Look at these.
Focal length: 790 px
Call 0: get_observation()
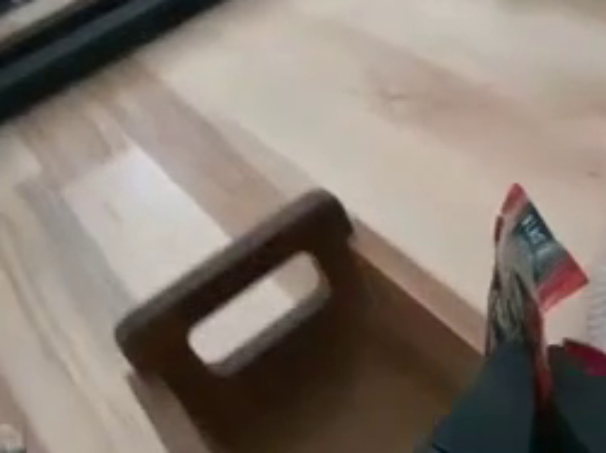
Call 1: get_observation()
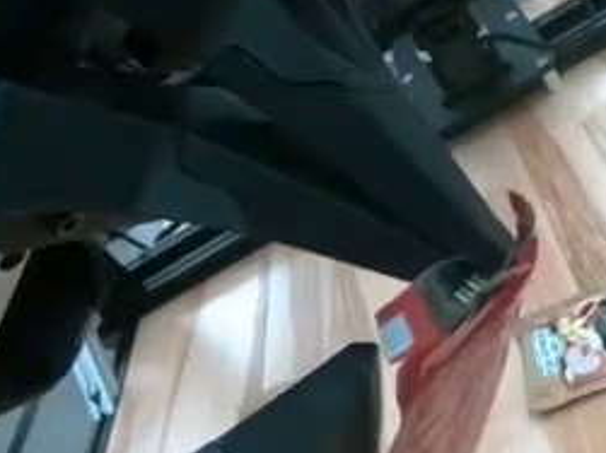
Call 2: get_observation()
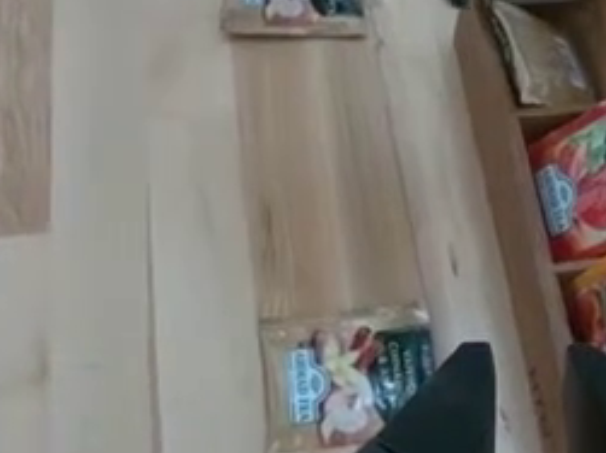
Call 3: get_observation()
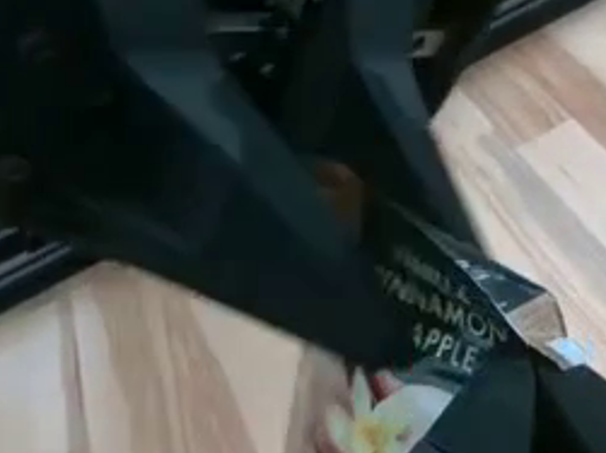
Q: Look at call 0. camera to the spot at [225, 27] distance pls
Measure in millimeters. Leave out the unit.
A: 496
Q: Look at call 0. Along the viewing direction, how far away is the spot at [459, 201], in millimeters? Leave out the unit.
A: 300
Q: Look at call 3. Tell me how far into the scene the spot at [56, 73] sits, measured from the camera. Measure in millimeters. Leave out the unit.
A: 136
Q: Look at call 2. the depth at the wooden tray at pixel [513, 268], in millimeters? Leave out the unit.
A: 353
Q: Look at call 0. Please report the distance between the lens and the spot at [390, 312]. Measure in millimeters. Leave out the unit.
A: 224
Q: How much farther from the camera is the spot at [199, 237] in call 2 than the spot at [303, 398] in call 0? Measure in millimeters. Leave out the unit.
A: 139
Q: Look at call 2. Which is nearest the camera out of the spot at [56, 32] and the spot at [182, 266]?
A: spot at [182, 266]
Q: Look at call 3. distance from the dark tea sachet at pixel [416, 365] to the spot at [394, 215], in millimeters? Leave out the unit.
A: 24
